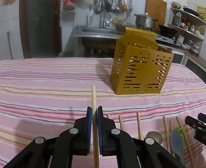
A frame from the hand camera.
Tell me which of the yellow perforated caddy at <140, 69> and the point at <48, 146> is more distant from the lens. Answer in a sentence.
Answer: Of the two, the yellow perforated caddy at <140, 69> and the point at <48, 146>, the farther is the yellow perforated caddy at <140, 69>.
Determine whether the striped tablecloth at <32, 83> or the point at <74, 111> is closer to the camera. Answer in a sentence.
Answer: When the striped tablecloth at <32, 83> and the point at <74, 111> are compared by distance to the camera, the closer is the point at <74, 111>.
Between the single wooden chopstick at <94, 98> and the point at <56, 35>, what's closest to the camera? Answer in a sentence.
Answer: Comparing the single wooden chopstick at <94, 98> with the point at <56, 35>, the nearer to the camera is the single wooden chopstick at <94, 98>.
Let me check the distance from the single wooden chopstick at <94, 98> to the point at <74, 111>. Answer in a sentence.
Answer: Between the single wooden chopstick at <94, 98> and the point at <74, 111>, the distance is 10.5 centimeters.
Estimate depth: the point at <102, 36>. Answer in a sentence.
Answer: The camera is separated from the point at <102, 36> by 92.0 centimeters.
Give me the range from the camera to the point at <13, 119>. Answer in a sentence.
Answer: Seen from the camera, the point at <13, 119> lies at a depth of 16.3 centimeters.
